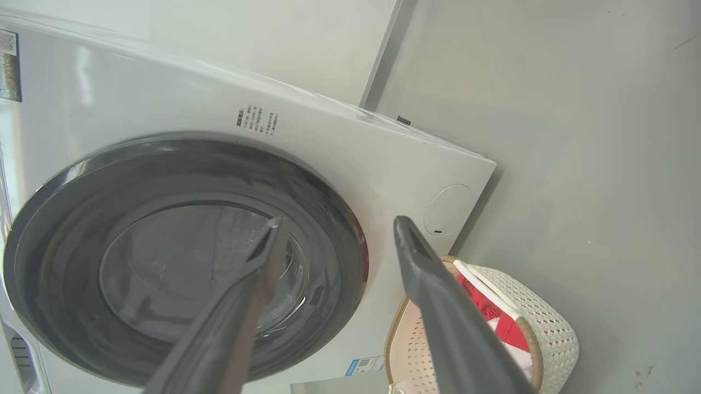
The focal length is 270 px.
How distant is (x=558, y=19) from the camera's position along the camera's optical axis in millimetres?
448

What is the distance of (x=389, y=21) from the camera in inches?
32.89

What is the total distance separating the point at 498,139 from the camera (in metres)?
0.529

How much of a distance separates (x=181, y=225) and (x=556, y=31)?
2.261 feet

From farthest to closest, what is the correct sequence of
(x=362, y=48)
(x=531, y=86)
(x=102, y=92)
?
1. (x=362, y=48)
2. (x=531, y=86)
3. (x=102, y=92)

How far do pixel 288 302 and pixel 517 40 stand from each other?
676 mm

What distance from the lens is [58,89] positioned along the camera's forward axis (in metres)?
0.265

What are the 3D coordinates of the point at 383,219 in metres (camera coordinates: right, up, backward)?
(0.054, -0.001, -0.458)

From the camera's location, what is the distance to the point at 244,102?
326 millimetres

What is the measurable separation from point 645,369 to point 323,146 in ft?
1.536

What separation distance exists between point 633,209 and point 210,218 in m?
0.560

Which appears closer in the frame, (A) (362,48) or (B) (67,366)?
(B) (67,366)

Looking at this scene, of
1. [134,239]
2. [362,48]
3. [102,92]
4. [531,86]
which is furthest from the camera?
[362,48]

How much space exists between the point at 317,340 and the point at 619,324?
44.7 cm

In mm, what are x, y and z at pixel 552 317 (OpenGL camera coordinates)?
(269, -132, -353)

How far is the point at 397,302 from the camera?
0.558 m

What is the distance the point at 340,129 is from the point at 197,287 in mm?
349

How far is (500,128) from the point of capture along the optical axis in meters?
0.531

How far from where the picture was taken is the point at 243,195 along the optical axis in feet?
1.189

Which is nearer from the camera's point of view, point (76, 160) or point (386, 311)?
point (76, 160)

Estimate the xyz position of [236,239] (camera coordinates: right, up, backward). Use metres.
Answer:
(-0.179, -0.032, -0.422)

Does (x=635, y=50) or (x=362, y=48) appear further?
(x=362, y=48)

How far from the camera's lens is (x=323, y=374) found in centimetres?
60.2
